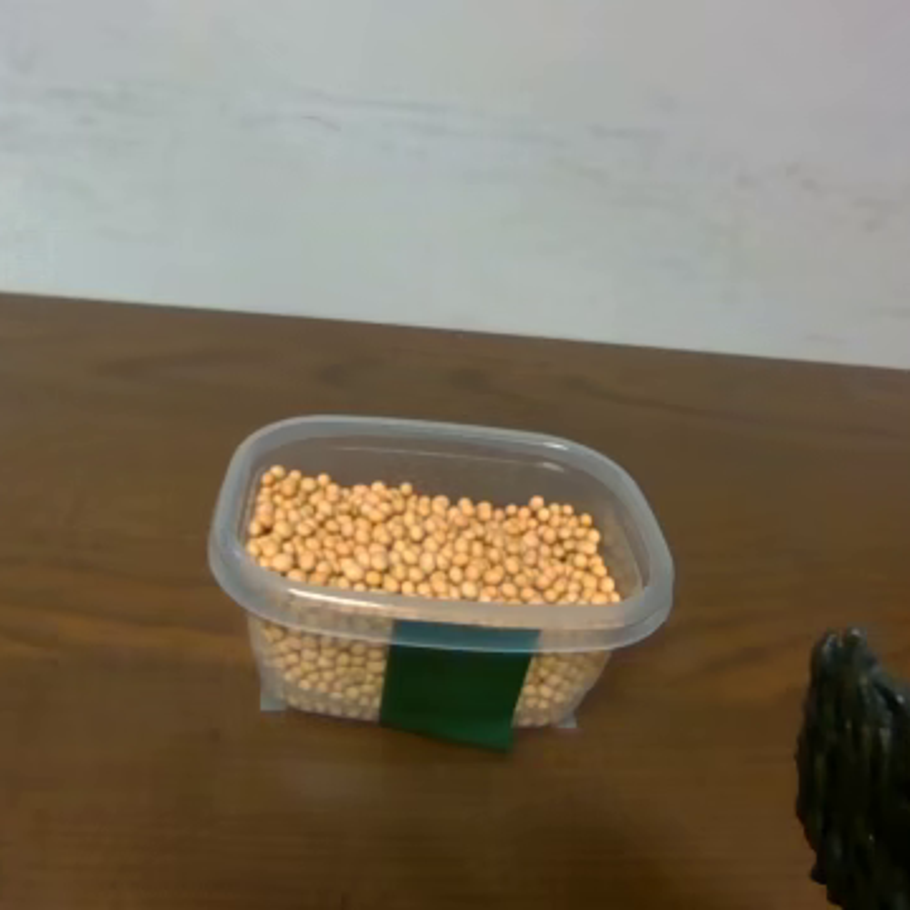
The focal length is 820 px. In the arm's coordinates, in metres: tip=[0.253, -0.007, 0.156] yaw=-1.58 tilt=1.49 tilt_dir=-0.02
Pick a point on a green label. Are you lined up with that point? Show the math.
Green label: at (458, 688)
Where the gripper would land, going straight down: below the image
Error right in the image ≈ 0.039 m
Error up in the image ≈ 0.137 m
Image right, in the arm's axes = (cos(yaw), sin(yaw)) = (cos(-1.58), sin(-1.58)) = (-0.009, -1.000)
Image up, in the arm's axes = (-sin(yaw), cos(yaw)) = (1.000, -0.009)
Move = error right * image right + error up * image up = 0.039 * (-0.009, -1.000) + 0.137 * (1.000, -0.009) = (0.137, -0.040) m
Target = tip + move = (0.253, -0.007) + (0.137, -0.040) = (0.390, -0.047) m
Distance to move = sqrt(0.137^2 + (-0.040)^2) = 0.143 m
Lined up (within 0.02 m)? 0.143 >= 0.02, so no
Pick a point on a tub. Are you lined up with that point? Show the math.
Tub: at (446, 633)
Where the gripper would land, going straight down: below the image
Error right in the image ≈ 0.030 m
Error up in the image ≈ 0.128 m
Image right, in the arm's axes = (cos(yaw), sin(yaw)) = (cos(-1.58), sin(-1.58)) = (-0.009, -1.000)
Image up, in the arm's axes = (-sin(yaw), cos(yaw)) = (1.000, -0.009)
Move = error right * image right + error up * image up = 0.030 * (-0.009, -1.000) + 0.128 * (1.000, -0.009) = (0.128, -0.031) m
Target = tip + move = (0.253, -0.007) + (0.128, -0.031) = (0.381, -0.038) m
Distance to move = sqrt(0.128^2 + (-0.031)^2) = 0.132 m
Lined up (within 0.02 m)? 0.132 >= 0.02, so no
